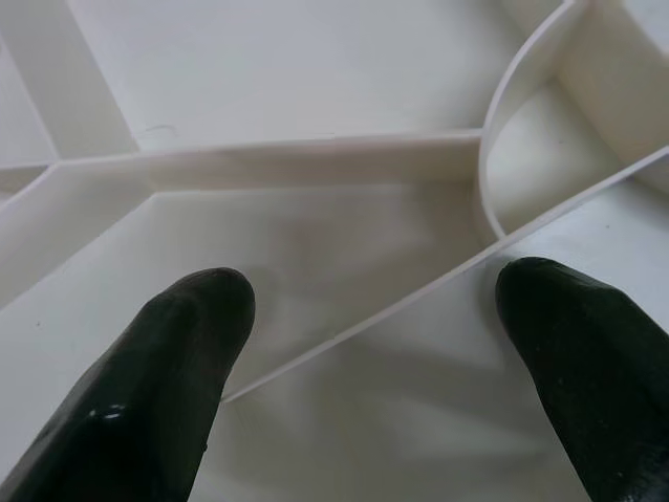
Comparing how far the point at (302, 305) and the point at (619, 473) are from the camera, the nearer is the point at (619, 473).
The direct distance between the point at (139, 236) and the point at (302, 305) works out to 5.7cm.
The camera sees the point at (308, 259) at a depth of 11.4cm.
The point at (391, 237) appears at a camera distance of 11.0cm.
The point at (129, 172) sits 11.8cm from the camera.
The z-distance from the camera to the point at (139, 236) is 12.9cm.
